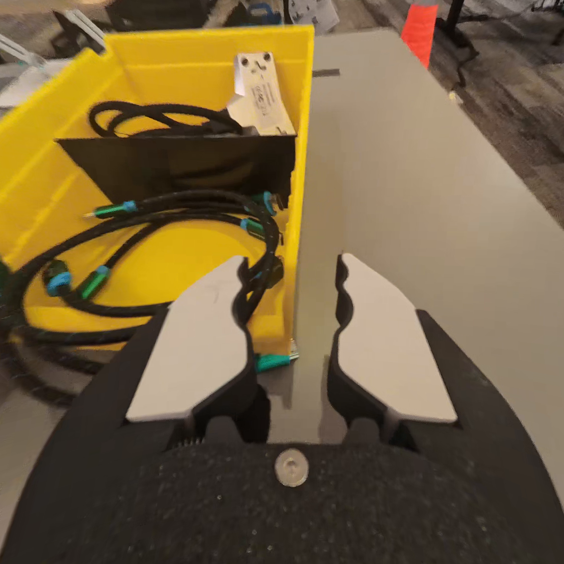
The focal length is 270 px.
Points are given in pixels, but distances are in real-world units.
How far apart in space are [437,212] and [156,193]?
0.264 meters

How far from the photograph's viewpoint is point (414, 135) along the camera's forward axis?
318 mm

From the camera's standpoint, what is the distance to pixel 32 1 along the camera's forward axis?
32.8cm

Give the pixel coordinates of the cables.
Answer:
[180, 209]

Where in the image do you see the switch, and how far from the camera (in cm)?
(258,93), 26.1 cm

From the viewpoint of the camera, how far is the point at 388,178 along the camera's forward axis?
28.2cm

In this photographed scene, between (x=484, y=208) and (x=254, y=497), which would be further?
(x=484, y=208)

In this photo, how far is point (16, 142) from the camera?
0.203 metres

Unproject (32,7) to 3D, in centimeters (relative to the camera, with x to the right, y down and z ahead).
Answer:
(-29.5, -32.6, 33.7)

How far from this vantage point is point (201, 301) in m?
0.097

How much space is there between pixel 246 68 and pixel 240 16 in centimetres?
221.8

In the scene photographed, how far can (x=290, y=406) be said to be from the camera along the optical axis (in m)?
0.176

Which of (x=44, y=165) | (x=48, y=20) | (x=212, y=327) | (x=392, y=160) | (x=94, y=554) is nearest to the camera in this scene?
(x=94, y=554)

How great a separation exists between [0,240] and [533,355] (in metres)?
0.366

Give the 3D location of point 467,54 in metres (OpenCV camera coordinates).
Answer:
(1.352, -1.653, 1.889)

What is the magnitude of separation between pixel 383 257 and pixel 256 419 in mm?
159

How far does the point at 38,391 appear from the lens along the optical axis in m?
0.146

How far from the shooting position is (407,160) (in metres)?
0.296

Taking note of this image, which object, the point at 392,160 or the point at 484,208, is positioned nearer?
the point at 484,208

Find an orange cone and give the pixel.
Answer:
[424,5]
